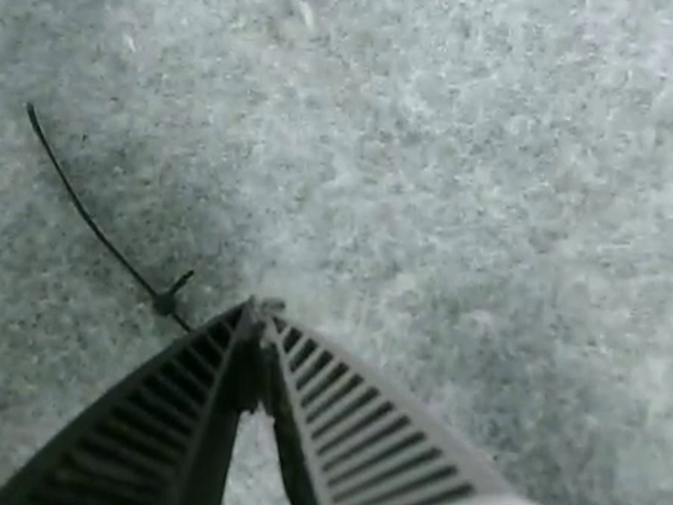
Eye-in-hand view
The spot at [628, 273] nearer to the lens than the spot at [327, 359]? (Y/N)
N
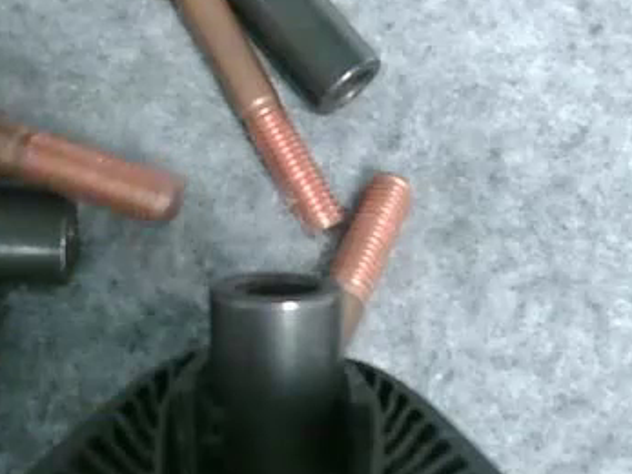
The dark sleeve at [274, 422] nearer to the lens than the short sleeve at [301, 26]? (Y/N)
Y
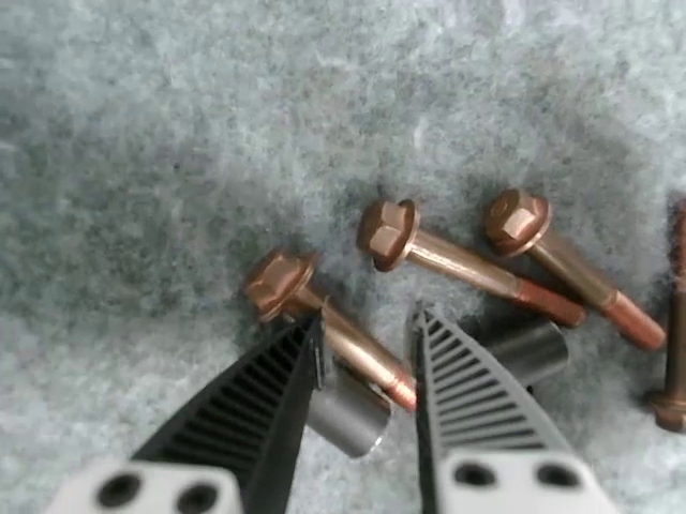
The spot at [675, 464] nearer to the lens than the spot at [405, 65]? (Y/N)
N
